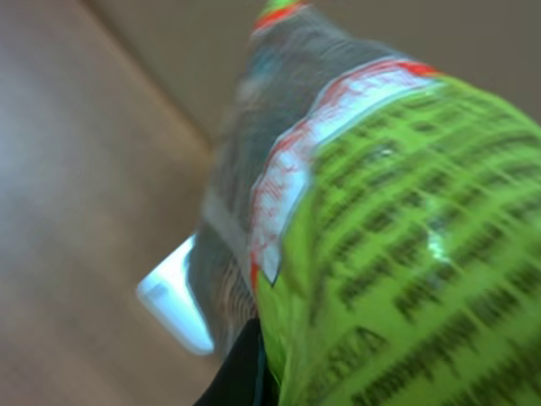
the point at column 234, row 362 depth value ... 3 inches
the point at column 131, row 26 depth from viewpoint ... 16 inches
the point at column 182, row 69 observed depth ... 16 inches
